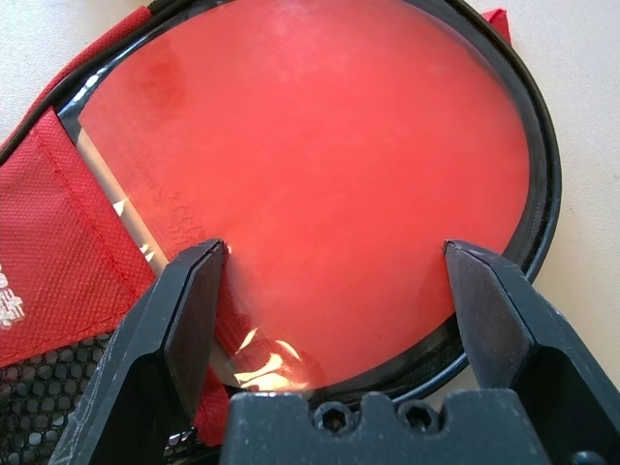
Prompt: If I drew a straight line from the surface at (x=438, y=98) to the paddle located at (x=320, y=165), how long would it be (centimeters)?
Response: 5.0 centimeters.

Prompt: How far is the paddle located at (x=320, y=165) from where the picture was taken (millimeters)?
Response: 125 millimeters.

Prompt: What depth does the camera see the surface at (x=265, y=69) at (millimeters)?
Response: 133 millimeters.

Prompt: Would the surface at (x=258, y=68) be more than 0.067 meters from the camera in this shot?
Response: Yes.

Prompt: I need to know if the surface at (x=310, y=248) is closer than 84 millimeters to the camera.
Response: No.

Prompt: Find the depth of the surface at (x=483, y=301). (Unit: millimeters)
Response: 93 millimeters.

